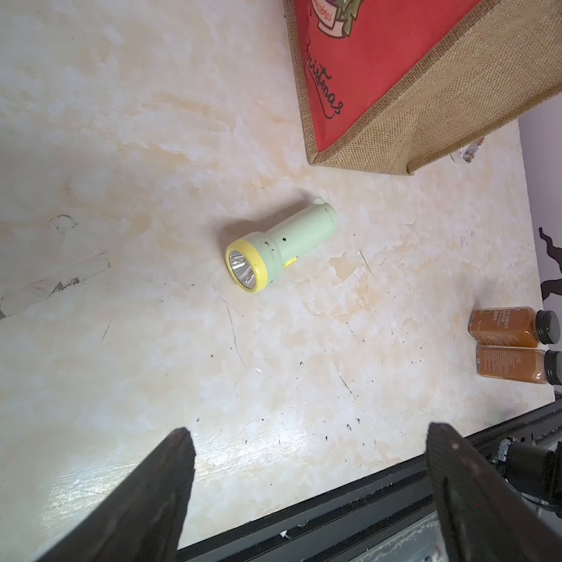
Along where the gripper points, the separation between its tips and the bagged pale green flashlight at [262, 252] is 172 mm.
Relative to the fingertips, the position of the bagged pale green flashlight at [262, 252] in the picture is higher.
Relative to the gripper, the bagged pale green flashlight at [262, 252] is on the left.
